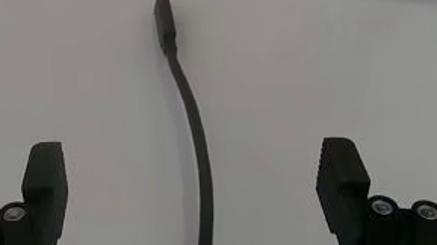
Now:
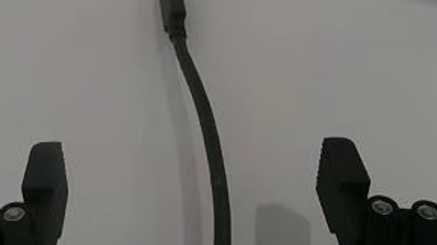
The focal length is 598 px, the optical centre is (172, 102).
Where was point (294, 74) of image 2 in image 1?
[269, 74]
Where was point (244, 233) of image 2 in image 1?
[234, 208]
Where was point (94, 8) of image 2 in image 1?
[101, 39]
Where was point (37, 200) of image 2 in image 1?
on the gripper
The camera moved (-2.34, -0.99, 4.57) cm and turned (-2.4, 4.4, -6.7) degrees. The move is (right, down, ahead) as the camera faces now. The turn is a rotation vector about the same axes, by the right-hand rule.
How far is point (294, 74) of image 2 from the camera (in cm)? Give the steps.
Match in image 1: (269, 74)
Lens distortion: small
Corrected for the turn = (269, 74) rotated by (2.4, -4.4, 6.7) degrees = (227, 58)
Parallax in x = 227 - 294 = -67 px
Pixels from centre = 227 - 172 = 55 px
Depth = (focal length * move right - pixels from centre * move ahead) / parallax = (598 * (-2.34) - 55 * 4.57) / (-67) = (-1399.32 - 251.35) / (-67) = -1650.67 / (-67) = 24.6 cm
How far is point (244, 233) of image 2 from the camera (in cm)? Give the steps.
Match in image 1: (234, 208)
Lens distortion: small
Corrected for the turn = (234, 208) rotated by (2.4, -4.4, 6.7) degrees = (177, 186)
Parallax in x = 177 - 244 = -67 px
Pixels from centre = 177 - 172 = 5 px
Depth = (focal length * move right - pixels from centre * move ahead) / parallax = (598 * (-2.34) - 5 * 4.57) / (-67) = (-1399.32 - 22.85) / (-67) = -1422.17 / (-67) = 21.2 cm
